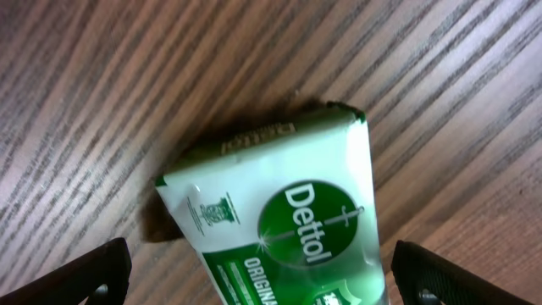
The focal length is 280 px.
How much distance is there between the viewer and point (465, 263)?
0.12 metres

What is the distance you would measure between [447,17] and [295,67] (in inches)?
1.90

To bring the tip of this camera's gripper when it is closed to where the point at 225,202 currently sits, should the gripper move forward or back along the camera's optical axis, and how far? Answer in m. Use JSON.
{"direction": "back", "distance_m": 0.022}

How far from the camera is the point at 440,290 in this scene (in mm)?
71

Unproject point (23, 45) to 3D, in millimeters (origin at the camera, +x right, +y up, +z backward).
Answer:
(-70, 31, -78)

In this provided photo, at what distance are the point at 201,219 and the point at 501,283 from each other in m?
0.14

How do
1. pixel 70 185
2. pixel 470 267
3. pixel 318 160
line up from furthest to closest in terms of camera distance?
pixel 470 267 > pixel 70 185 > pixel 318 160

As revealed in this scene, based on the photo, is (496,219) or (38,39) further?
(496,219)

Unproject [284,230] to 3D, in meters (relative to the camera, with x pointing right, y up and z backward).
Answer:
(0.005, -0.022, -0.076)

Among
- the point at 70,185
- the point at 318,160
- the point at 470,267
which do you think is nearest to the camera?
the point at 318,160

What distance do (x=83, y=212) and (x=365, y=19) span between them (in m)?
0.12

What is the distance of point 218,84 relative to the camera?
0.09 m

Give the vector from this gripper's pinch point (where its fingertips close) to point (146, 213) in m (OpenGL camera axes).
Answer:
(-0.045, 0.012, -0.006)

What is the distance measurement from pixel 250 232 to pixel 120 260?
0.152 feet

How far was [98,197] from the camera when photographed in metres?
0.10

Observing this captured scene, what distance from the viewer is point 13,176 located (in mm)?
92

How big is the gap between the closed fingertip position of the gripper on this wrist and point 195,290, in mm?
44

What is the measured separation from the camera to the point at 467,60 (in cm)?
8.7

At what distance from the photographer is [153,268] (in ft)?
0.36

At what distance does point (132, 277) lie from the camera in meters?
0.11

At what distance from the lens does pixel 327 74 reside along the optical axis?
86 mm

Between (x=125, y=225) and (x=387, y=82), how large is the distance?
0.10 metres

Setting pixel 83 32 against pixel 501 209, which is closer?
pixel 83 32

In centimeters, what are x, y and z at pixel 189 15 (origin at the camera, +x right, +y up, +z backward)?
(-2.3, 3.9, -7.8)

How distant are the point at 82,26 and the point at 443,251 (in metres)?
0.15

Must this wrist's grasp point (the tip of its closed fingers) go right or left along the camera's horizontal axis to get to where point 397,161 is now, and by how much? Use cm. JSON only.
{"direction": "right", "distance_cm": 4.7}

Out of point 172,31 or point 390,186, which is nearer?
point 172,31
